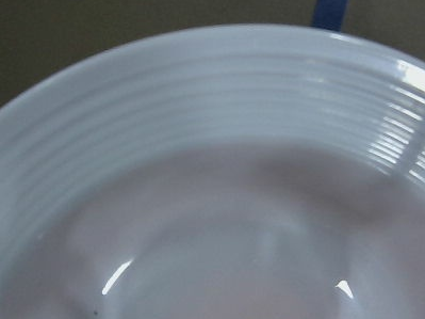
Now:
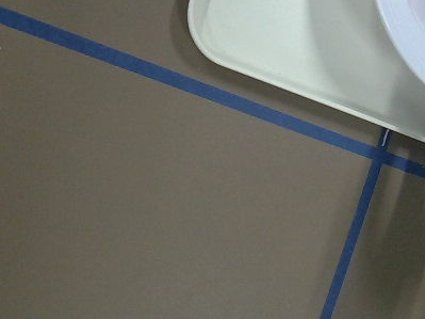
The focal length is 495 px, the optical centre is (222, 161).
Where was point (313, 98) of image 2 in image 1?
out of view
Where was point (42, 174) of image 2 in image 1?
out of view
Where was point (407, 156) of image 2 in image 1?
out of view
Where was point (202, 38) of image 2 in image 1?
out of view
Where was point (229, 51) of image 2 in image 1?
out of view
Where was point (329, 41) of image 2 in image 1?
out of view
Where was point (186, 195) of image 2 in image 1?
out of view
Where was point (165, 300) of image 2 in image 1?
out of view
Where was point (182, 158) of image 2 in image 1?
out of view
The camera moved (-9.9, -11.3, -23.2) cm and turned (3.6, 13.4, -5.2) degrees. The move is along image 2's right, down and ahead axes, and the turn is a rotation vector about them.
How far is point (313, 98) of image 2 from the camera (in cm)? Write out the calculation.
Match in image 1: out of view, so can't triangulate
Estimated depth ~ 36.2 cm
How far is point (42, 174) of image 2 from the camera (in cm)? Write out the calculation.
Match in image 1: out of view, so can't triangulate
Estimated depth ~ 32.4 cm
